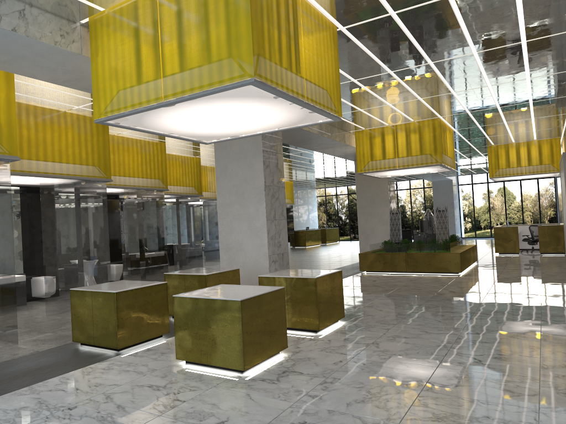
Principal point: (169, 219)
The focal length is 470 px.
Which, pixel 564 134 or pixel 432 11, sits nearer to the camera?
pixel 432 11

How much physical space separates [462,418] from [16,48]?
26.5ft

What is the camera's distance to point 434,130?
1766 cm

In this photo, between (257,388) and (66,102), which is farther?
(66,102)

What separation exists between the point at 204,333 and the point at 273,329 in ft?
4.05

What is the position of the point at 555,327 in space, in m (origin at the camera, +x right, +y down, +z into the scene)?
(7.41, 2.08, 9.05)

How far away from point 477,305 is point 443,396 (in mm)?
7080

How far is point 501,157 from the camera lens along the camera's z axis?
82.9 ft

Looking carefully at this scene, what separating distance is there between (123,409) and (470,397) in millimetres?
4299

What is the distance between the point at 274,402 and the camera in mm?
5966

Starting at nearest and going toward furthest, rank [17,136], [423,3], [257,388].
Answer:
[257,388]
[423,3]
[17,136]

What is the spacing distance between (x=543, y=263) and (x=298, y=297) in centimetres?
1721

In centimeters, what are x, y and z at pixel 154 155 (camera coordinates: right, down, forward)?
(-56, -262, 1933)

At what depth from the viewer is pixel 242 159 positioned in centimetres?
1381

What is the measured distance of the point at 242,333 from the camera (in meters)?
7.01

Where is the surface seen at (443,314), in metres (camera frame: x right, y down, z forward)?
(6.24, 2.18, 10.70)

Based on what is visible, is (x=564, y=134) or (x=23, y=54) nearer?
(x=23, y=54)

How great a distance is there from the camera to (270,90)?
261 inches

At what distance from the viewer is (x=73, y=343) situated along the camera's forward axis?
967 centimetres

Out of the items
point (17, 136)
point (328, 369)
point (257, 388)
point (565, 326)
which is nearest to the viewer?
point (257, 388)

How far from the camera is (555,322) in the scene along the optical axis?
945 cm

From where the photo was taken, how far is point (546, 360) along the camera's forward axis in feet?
23.3

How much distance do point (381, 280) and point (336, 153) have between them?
7.14m
